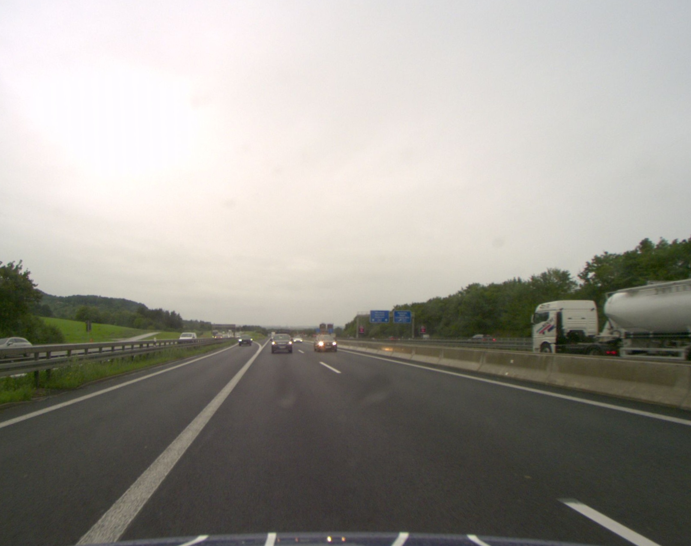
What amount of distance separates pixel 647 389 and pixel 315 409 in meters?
6.68

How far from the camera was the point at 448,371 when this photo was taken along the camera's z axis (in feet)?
54.7

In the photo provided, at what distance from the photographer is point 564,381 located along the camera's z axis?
439 inches

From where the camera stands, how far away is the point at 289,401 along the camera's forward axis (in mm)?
9193

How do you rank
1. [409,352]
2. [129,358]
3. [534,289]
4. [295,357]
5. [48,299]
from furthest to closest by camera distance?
[534,289] > [48,299] > [295,357] > [409,352] > [129,358]

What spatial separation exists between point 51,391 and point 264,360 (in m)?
13.8

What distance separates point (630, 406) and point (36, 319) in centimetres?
4739

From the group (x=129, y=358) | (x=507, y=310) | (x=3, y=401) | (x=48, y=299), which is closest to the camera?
(x=3, y=401)

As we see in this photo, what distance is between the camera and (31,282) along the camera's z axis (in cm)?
3343

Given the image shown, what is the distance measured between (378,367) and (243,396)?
31.1 ft

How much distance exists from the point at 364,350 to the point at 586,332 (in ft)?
48.5

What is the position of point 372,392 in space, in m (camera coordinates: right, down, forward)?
(0.67, 3.30, 10.72)

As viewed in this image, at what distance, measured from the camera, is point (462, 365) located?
16371 millimetres

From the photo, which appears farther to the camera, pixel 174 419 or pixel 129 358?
pixel 129 358

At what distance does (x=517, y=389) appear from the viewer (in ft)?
38.0

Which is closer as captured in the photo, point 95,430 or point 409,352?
point 95,430

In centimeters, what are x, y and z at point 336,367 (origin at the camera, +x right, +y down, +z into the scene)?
(-59, 452, 1836)

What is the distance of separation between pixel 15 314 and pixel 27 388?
30113 millimetres

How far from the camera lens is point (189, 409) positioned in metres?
8.08

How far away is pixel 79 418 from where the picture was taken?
693 centimetres

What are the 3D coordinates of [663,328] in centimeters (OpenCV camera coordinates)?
(1345, 268, 1979)

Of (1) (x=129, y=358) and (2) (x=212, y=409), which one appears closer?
(2) (x=212, y=409)

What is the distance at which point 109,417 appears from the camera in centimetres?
710
